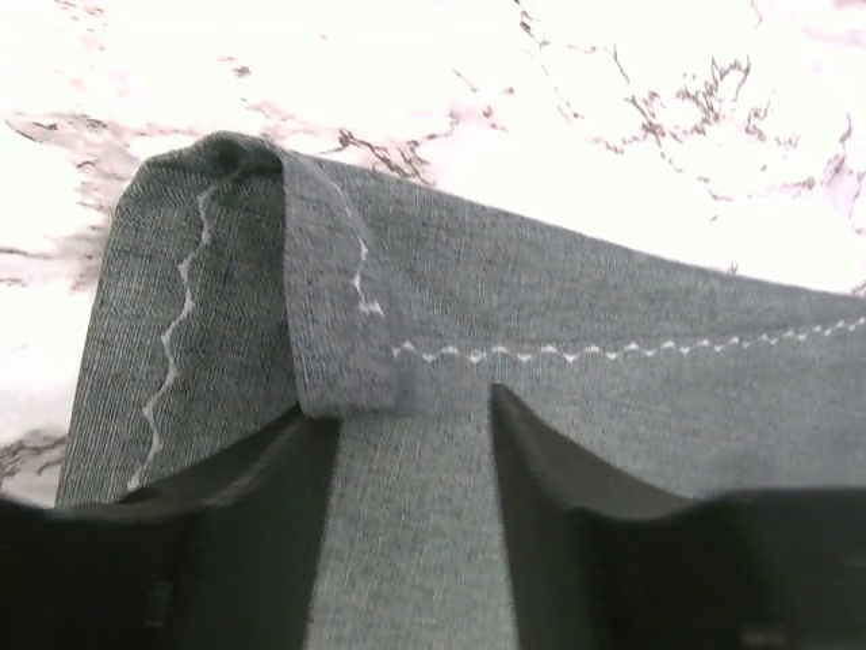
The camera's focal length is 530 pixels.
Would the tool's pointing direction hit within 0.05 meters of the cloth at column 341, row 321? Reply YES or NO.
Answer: YES
